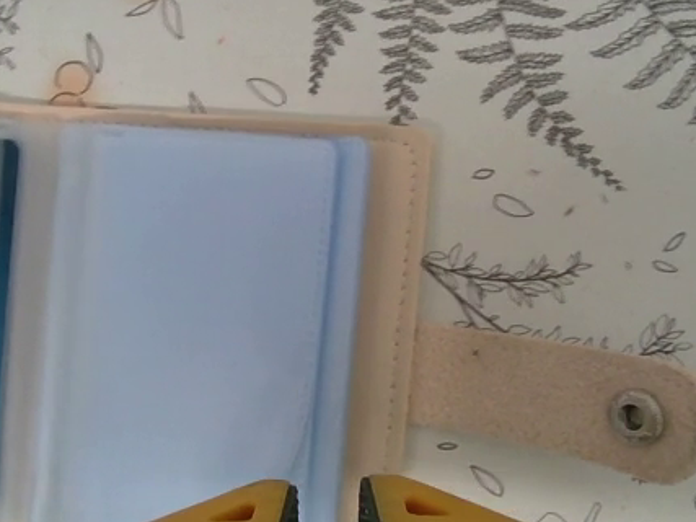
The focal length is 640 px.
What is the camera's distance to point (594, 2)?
139mm

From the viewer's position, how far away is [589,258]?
5.43 inches

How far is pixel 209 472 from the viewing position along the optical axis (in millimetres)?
144

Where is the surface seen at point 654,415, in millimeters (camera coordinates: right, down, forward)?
(64, 32, 135)

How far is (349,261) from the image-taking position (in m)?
0.142

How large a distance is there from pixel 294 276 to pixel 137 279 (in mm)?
37

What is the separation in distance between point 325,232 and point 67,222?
6.1 centimetres

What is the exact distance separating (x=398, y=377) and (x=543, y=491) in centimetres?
3.9

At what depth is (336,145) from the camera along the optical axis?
0.143 m

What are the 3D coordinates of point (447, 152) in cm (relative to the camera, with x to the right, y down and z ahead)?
(2.2, -2.3, 14.1)

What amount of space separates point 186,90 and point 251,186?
0.089ft

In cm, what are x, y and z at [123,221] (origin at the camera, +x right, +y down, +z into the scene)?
(-5.2, -0.9, 14.7)

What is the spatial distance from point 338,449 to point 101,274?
0.067 meters

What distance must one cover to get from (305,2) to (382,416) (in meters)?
0.094

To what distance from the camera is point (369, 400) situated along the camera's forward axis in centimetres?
14.1

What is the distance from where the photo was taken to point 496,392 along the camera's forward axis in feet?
0.456

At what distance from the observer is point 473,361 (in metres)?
0.139

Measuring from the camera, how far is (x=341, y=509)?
142mm
